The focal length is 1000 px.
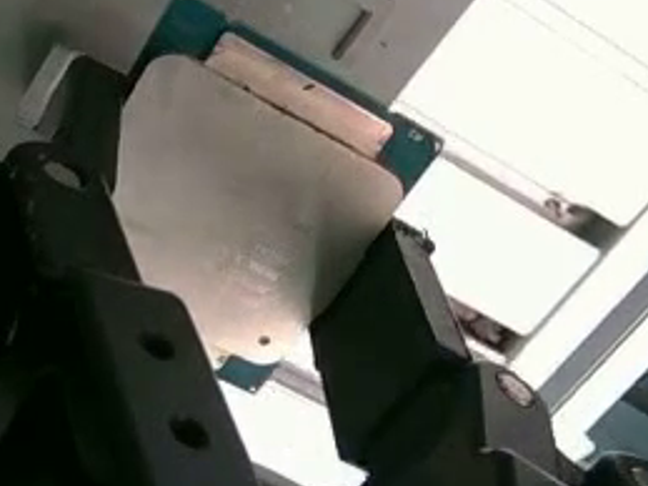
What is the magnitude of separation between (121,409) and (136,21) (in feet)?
0.523

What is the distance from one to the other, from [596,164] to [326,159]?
13.7cm

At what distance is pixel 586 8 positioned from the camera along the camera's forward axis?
24.4 centimetres

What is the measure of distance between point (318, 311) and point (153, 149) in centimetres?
3.8

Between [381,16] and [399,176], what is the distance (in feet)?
0.257

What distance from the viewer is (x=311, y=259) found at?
0.152m

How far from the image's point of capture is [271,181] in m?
0.145

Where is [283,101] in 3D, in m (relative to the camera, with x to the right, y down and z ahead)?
(-0.006, -0.020, 0.142)

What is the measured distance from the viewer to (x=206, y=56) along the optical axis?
0.137m

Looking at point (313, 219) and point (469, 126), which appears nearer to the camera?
point (313, 219)

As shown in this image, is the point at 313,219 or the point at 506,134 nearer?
the point at 313,219

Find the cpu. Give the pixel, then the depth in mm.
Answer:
(263,204), 147 mm

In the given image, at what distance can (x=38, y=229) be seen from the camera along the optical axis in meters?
0.098

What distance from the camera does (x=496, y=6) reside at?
23.9 cm

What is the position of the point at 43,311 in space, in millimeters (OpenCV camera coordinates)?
(-26, 7, 91)

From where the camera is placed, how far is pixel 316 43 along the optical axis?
0.221 metres

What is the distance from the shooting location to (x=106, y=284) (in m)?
0.092

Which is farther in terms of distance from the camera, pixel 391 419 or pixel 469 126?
pixel 469 126
